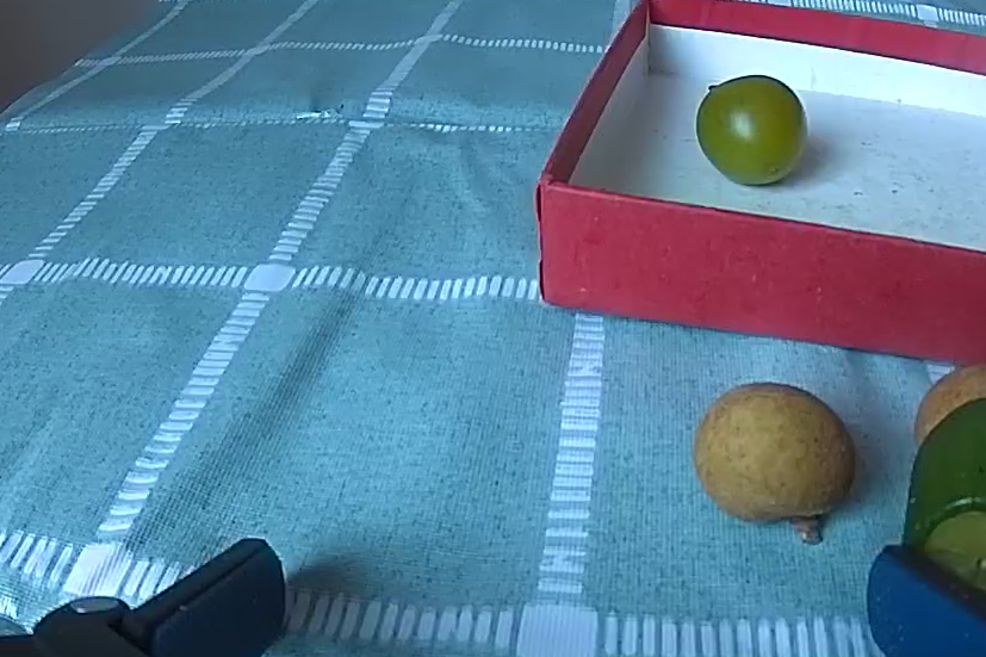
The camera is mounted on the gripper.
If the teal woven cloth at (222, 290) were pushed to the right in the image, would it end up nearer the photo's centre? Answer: yes
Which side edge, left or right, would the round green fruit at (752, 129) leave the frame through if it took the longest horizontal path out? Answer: left
